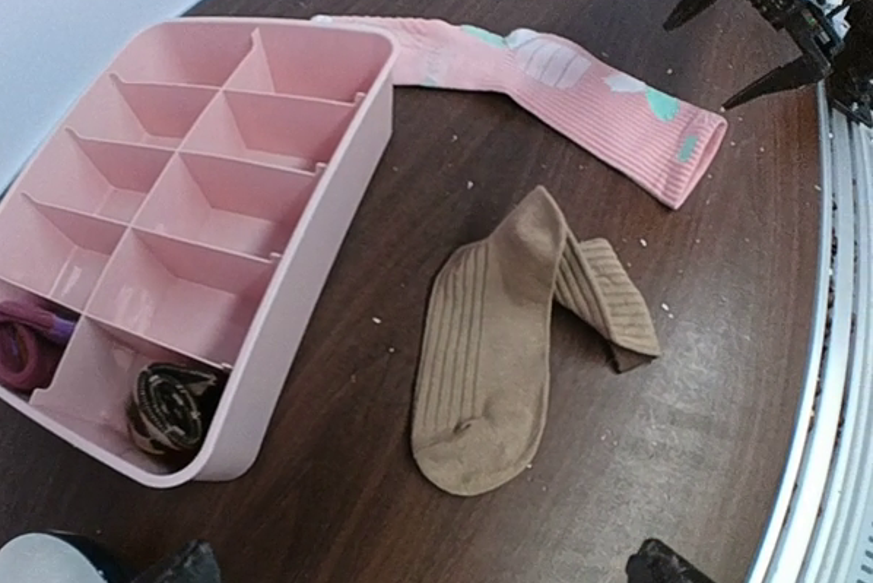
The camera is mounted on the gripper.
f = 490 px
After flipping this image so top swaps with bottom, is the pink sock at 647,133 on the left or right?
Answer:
right
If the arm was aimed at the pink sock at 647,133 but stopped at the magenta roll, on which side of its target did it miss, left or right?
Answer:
left
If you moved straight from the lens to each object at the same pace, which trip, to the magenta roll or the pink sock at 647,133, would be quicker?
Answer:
the magenta roll
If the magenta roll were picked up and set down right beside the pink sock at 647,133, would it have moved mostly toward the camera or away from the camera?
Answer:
away from the camera
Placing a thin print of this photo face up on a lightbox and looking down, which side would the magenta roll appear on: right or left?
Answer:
left
